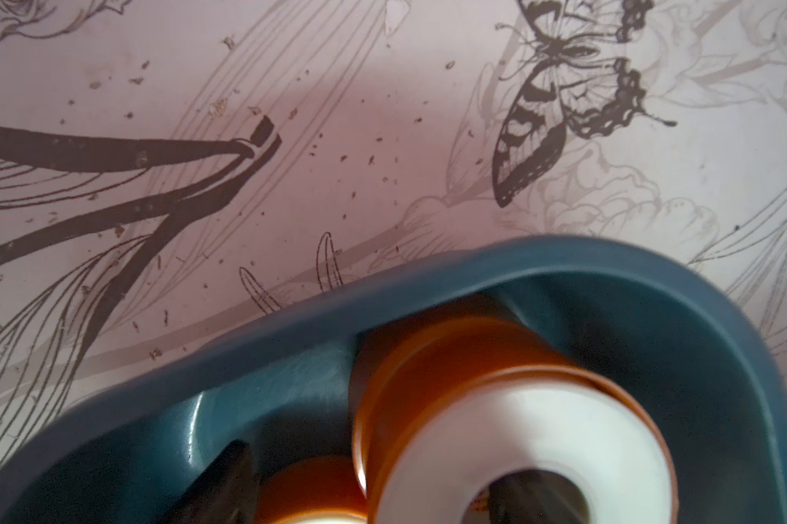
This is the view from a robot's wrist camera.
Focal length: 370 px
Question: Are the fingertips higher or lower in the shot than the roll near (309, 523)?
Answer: Higher.

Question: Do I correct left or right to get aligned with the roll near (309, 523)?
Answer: Left.

